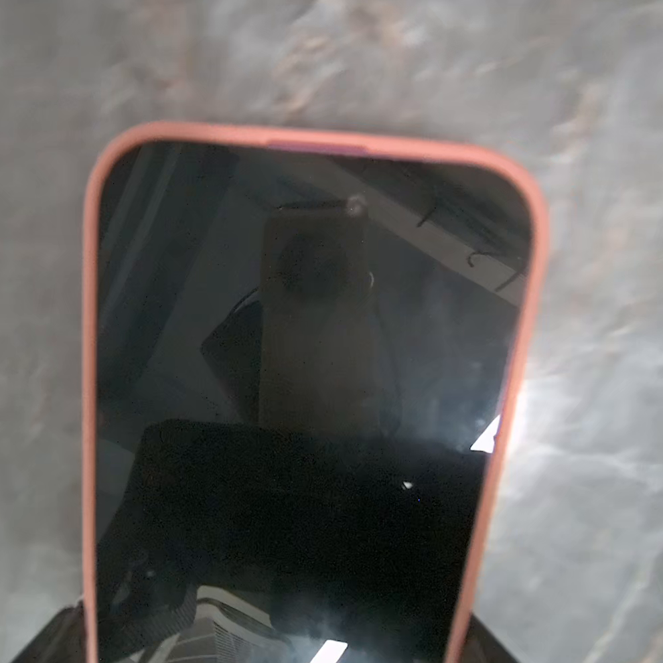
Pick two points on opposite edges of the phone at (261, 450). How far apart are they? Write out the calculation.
Real size ≈ 8.4 cm
Edge pixels: (83, 448), (504, 454)
Apparent size = √((504 - 83)² + (454 - 448)²) = 421 px
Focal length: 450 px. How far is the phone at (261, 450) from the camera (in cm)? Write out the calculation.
Depth = focal length × real size / apparent size = 450 × 8.4 / 421 = 9.0 cm
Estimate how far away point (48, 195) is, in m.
0.086
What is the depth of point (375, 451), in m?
0.087
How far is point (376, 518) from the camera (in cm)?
9.0
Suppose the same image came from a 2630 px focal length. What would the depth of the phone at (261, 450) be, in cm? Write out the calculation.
Depth = focal length × real size / apparent size = 2630 × 8.4 / 421 = 52.5 cm
